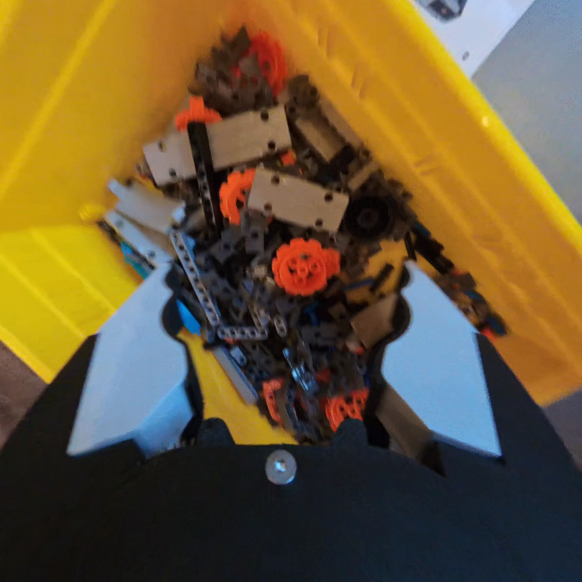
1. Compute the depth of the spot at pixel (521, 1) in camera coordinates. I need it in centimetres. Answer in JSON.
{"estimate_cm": 14.1}
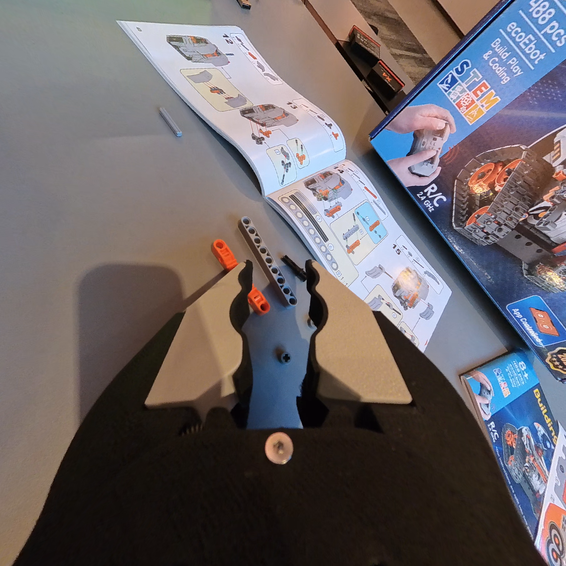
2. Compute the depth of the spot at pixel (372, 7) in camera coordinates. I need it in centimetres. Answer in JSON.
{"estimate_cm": 296.5}
